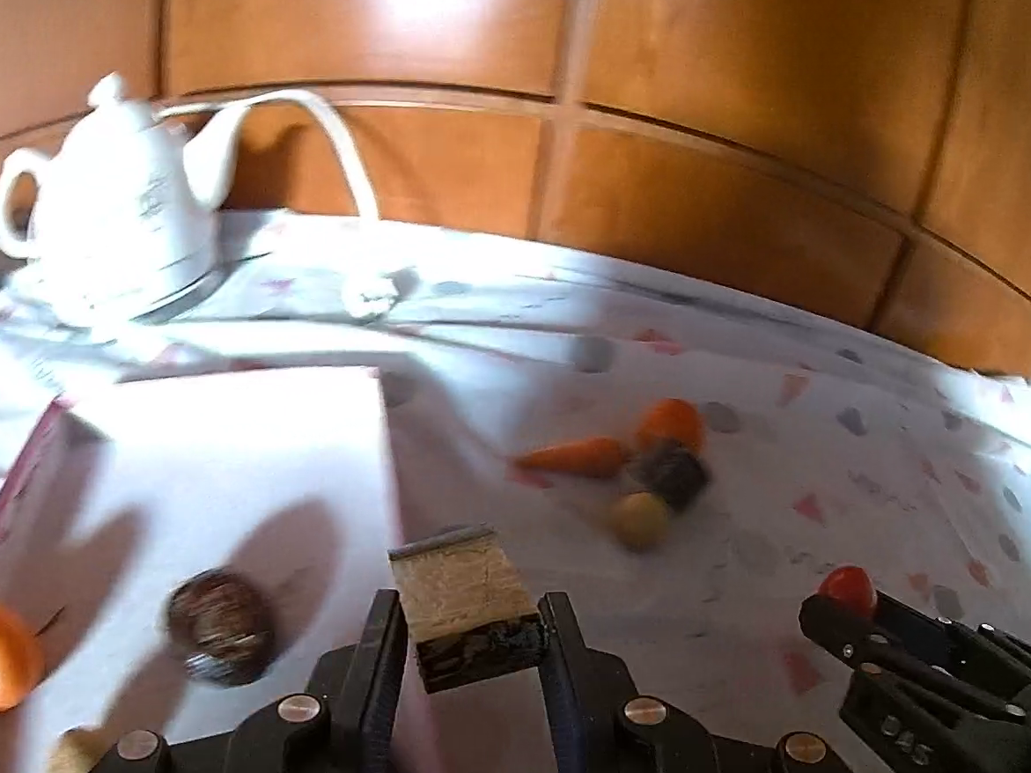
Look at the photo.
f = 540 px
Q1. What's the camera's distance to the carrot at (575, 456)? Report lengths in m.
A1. Maybe 0.272m.

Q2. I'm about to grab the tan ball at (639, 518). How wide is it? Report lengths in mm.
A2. Probably around 29mm.

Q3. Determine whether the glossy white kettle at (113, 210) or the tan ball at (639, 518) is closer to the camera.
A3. The tan ball is closest.

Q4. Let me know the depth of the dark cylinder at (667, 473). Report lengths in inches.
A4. It's 9.7in away.

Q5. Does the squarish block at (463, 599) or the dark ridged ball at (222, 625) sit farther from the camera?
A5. My answer is the dark ridged ball.

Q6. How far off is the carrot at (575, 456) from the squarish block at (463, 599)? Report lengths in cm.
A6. They're about 17.5cm apart.

